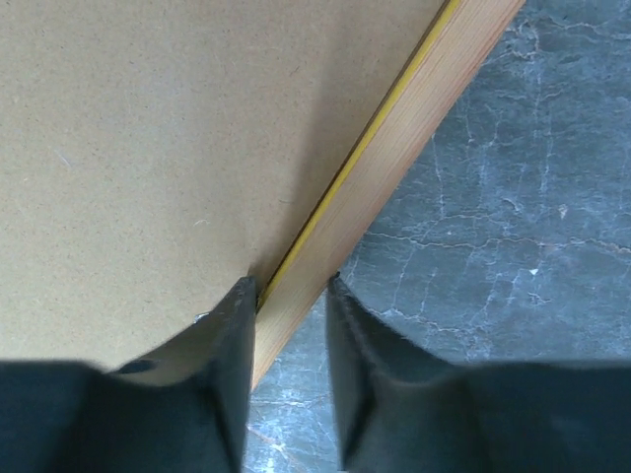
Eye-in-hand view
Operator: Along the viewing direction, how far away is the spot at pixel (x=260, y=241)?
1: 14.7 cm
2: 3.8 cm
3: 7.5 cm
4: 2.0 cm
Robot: 1
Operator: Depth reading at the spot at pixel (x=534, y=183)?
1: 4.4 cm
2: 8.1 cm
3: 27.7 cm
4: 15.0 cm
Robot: 4
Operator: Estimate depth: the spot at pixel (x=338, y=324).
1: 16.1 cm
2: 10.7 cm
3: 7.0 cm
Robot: 2
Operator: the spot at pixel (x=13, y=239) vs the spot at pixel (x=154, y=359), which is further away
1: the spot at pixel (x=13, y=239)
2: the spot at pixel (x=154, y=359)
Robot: 1
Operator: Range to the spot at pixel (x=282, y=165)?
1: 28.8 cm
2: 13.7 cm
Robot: 2
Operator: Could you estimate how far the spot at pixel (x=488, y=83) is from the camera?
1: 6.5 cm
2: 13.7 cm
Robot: 2
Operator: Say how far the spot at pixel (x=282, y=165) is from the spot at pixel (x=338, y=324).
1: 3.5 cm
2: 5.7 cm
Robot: 2
